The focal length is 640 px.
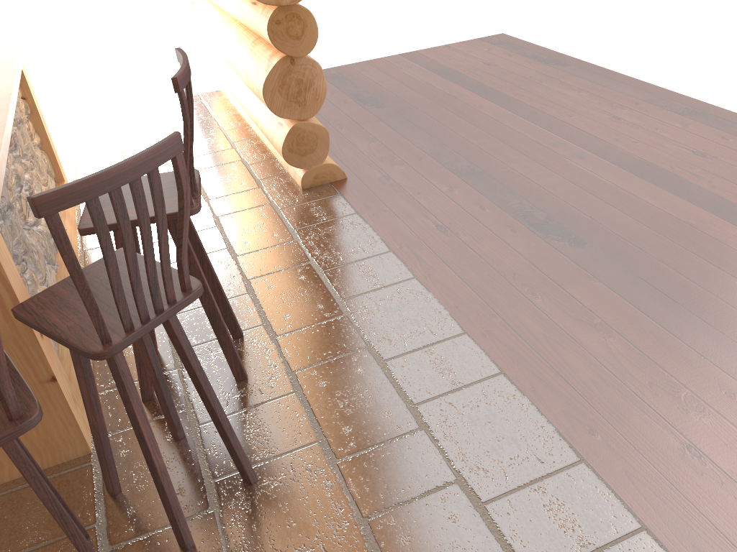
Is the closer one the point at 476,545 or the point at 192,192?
the point at 476,545

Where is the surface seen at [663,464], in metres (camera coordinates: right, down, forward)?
(1.03, 0.66, 2.23)

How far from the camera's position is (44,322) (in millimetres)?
1767

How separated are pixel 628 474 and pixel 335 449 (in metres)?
1.05

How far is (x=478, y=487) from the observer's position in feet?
7.26

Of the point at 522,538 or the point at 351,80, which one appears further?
the point at 351,80

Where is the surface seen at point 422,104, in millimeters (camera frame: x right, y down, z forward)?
(462, -1479, 5501)

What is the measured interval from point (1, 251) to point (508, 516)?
1.86 metres

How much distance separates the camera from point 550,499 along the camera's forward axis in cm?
215

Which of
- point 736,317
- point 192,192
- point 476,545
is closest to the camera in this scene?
point 476,545

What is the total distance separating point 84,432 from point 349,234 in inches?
71.6

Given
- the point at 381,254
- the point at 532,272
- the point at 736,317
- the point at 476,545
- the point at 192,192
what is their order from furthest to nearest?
1. the point at 381,254
2. the point at 532,272
3. the point at 736,317
4. the point at 192,192
5. the point at 476,545

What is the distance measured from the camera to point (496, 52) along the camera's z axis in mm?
6644

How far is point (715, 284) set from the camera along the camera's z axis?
3.06m

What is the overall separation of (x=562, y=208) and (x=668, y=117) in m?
1.70

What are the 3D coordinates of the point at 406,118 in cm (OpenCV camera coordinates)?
(31, -129, 524)

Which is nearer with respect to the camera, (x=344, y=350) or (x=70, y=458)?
(x=70, y=458)

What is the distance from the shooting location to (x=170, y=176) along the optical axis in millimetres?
2533

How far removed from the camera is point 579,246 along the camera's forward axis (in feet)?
11.3

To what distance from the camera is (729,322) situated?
2822 mm

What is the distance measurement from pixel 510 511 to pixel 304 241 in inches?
81.1

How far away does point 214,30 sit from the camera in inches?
200

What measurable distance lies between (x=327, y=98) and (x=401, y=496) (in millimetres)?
4389
